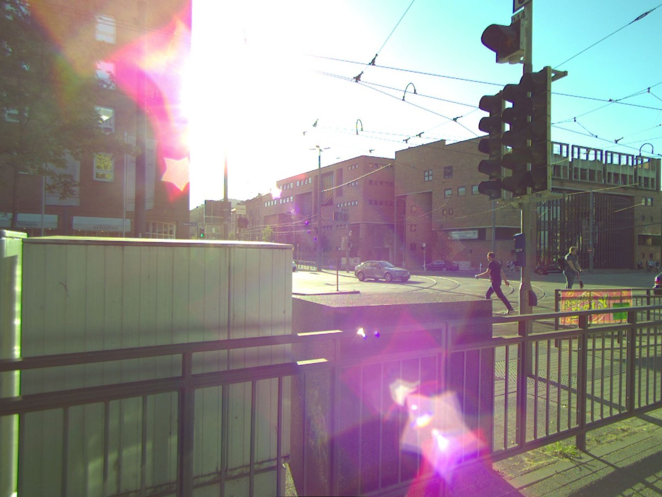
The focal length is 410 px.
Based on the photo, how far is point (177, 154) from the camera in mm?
27191

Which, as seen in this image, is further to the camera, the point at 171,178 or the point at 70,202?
the point at 171,178

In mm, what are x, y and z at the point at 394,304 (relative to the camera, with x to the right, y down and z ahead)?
(1996, 1714, 12938)

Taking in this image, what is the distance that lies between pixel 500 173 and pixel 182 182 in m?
25.4

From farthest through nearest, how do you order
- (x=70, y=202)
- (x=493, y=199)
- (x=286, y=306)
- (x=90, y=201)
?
(x=90, y=201), (x=70, y=202), (x=286, y=306), (x=493, y=199)

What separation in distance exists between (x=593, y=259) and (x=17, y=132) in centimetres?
7514

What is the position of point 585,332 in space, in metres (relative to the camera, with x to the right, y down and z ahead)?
(4.62, 1.47, 7.48)

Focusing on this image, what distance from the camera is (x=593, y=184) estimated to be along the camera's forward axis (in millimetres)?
71035

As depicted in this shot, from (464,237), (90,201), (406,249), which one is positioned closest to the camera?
(90,201)

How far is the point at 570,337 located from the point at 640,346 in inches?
46.0

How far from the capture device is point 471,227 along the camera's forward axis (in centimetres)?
6543

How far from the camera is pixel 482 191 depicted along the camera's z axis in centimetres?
546

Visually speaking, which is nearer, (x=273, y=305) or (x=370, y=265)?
(x=273, y=305)

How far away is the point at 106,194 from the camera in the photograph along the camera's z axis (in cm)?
2512

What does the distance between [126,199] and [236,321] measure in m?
15.4

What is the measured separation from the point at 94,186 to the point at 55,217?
8.99 feet

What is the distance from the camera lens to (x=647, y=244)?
7703 cm

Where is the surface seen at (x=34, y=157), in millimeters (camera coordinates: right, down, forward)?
(-7840, -2306, 10658)

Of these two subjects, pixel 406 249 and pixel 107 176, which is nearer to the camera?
pixel 107 176

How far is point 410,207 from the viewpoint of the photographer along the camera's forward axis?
79.1m

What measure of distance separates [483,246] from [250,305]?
189ft

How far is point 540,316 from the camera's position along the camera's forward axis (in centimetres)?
1093

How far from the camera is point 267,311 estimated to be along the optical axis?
37.3 feet
